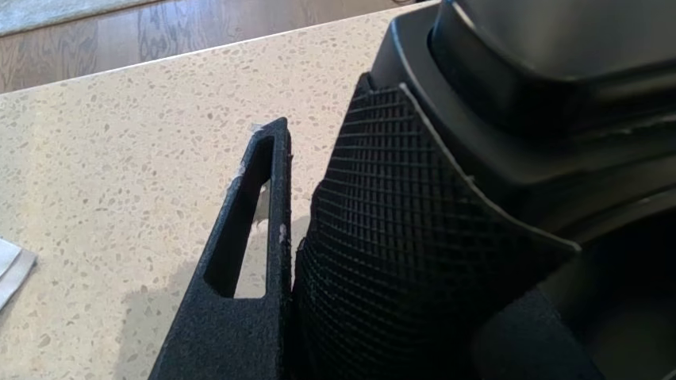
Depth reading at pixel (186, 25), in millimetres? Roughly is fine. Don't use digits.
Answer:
One thousand five hundred forty-eight millimetres.
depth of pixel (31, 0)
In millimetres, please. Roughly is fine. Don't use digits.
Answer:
One thousand five hundred ninety millimetres.
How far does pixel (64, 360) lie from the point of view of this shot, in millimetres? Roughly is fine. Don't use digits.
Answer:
Two hundred forty-one millimetres.
